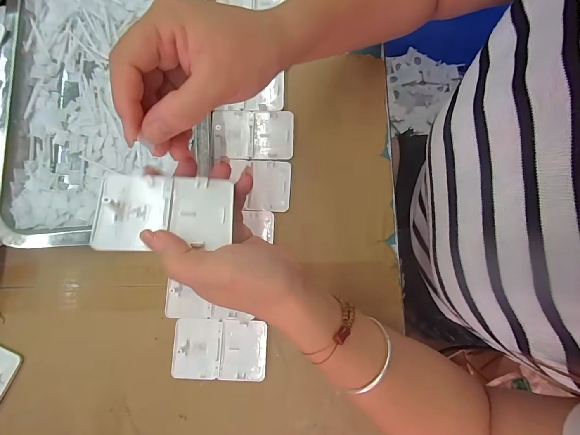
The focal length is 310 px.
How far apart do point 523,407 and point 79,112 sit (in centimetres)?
49.0

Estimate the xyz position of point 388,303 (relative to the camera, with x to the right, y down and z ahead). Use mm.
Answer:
(94, 83, 299)

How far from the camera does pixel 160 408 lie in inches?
11.26

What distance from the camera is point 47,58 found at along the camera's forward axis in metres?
0.341

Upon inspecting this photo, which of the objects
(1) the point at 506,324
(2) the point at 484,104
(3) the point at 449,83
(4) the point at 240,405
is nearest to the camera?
(1) the point at 506,324

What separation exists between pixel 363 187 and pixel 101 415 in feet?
1.083

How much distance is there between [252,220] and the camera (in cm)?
31.1

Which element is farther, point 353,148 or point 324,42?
point 353,148

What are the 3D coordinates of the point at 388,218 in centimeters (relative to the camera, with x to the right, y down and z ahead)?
(10.0, 0.1, 31.7)

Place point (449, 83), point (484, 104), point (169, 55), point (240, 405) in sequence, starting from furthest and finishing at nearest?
point (449, 83), point (240, 405), point (484, 104), point (169, 55)

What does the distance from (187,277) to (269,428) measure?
0.190m

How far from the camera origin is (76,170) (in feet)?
1.057

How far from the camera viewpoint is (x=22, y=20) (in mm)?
341

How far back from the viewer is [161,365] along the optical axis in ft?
0.959

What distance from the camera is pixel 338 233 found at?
0.313m

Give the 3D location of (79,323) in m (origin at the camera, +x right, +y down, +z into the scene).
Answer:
(-0.203, 0.102, 0.301)

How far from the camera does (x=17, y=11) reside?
13.43 inches

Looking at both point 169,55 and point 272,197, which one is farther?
point 272,197

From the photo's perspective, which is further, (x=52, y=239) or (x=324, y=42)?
(x=52, y=239)

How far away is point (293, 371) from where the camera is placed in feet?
0.945

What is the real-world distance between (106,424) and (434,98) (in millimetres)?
1086

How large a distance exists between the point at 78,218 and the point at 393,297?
1.034 ft

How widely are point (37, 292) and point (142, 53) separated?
0.273 meters
